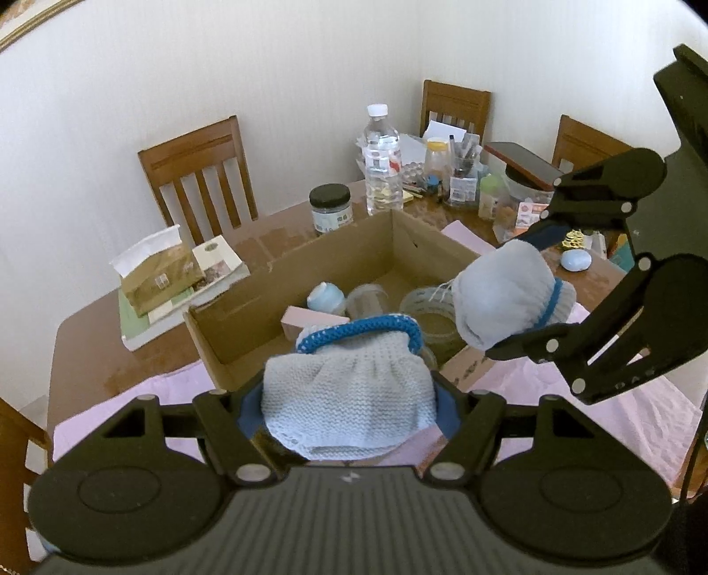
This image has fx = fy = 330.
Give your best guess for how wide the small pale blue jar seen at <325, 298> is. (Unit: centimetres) I'd say 4.5 cm.
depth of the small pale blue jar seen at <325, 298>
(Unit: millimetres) About 396 mm.
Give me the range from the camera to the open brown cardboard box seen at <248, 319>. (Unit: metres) Maybe 0.382 m.
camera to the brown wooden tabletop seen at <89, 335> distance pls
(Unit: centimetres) Maybe 46.2 cm.
